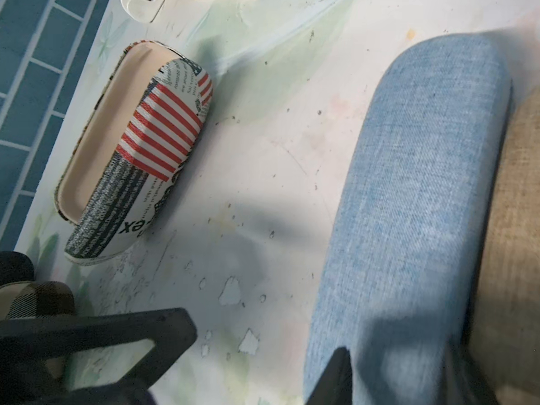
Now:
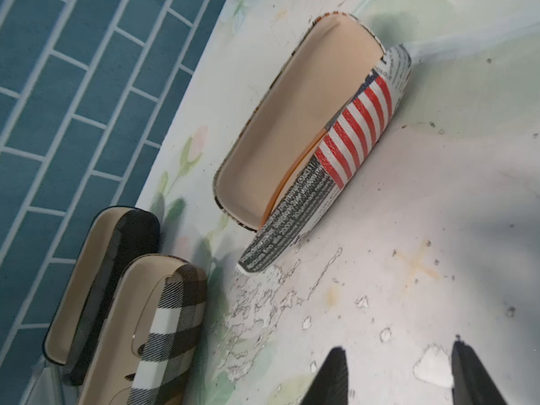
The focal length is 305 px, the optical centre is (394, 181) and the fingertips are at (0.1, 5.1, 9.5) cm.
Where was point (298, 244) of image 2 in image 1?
[141, 236]
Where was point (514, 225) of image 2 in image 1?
[275, 175]
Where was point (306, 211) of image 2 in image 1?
[120, 197]
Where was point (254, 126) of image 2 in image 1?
[86, 143]
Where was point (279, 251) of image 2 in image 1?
[105, 236]
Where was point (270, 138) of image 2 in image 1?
[105, 151]
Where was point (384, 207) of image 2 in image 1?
[203, 188]
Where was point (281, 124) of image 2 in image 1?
[113, 138]
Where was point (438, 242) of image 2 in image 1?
[234, 202]
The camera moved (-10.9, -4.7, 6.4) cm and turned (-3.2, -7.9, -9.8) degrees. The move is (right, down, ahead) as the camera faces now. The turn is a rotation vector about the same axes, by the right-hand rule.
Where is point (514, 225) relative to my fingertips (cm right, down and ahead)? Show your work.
In image 1: (275, 175)
Lens distortion: small
Corrected for the turn = (275, 175) rotated by (3.2, 7.9, 9.8) degrees = (325, 143)
Disparity in x = 325 - 514 = -189 px
Pixels from centre = 325 - 394 = -69 px
Depth = (focal length * move right - pixels from centre * move ahead) / disparity = (305 * (-10.9) - (-69) * 6.4) / (-189) = (-3324.5 - (-441.6)) / (-189) = -2882.9 / (-189) = 15.3 cm
Right of the camera ~ 5.9 cm
Down from the camera ~ 2.0 cm
Offset = (right, down, depth) - fingertips = (5.9, 2.0, 15.3) - (0.1, 5.1, 9.5) = (5.8, -3.1, 5.8) cm
Between the fingers? no
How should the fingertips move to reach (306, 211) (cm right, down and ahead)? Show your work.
In image 1: (120, 197)
Lens distortion: small
Corrected for the turn = (120, 197) rotated by (3.2, 7.9, 9.8) degrees = (190, 140)
Disparity in x = 190 - 306 = -116 px
Pixels from centre = 190 - 394 = -204 px
Depth = (focal length * move right - pixels from centre * move ahead) / disparity = (305 * (-10.9) - (-204) * 6.4) / (-116) = (-3324.5 - (-1305.6)) / (-116) = -2018.9 / (-116) = 17.4 cm
Right of the camera = (x - centre x) * depth / focal length = (306 - 394) * 17.4 / 305 = -5.0 cm
Down from the camera = (y - centre y) * depth / focal length = (211 - 181) * 17.4 / 305 = 1.7 cm
Offset = (right, down, depth) - fingertips = (-5.0, 1.7, 17.4) - (0.1, 5.1, 9.5) = (-5.1, -3.4, 7.9) cm
Between the fingers? no
